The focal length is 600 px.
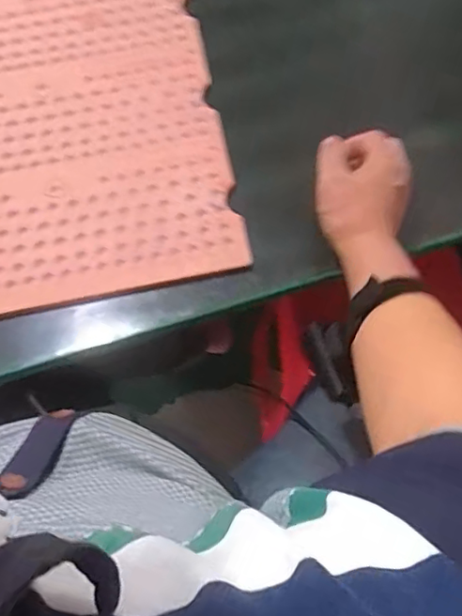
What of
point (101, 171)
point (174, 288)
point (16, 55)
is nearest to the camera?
point (174, 288)

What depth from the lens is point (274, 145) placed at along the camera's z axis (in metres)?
0.616

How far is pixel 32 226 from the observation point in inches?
22.90

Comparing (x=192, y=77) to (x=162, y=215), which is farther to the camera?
(x=192, y=77)

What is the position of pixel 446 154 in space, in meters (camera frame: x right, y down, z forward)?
(0.212, -0.149, 0.600)

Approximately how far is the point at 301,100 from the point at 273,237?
0.172 metres

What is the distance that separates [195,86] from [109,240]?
0.631ft

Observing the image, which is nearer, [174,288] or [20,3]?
[174,288]

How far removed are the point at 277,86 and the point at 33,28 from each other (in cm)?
26.3

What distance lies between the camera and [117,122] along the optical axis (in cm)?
62.5

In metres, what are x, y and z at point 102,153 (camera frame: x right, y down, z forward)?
(-0.122, -0.146, 0.613)

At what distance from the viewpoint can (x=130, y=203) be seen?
587mm

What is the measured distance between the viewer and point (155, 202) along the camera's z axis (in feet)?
1.921

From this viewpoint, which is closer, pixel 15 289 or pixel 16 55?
pixel 15 289

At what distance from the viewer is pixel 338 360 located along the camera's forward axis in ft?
1.521

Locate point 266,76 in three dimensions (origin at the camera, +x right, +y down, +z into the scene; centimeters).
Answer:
(3.8, -23.5, 65.0)

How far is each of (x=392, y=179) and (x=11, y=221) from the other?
346 mm

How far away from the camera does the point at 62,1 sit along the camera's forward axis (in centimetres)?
69.6

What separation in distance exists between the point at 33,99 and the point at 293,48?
0.272 m

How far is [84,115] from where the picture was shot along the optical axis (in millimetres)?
630

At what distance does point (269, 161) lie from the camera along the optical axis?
60.6cm

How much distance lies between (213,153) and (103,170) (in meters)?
0.106

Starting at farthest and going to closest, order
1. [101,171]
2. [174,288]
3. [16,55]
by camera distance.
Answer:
1. [16,55]
2. [101,171]
3. [174,288]
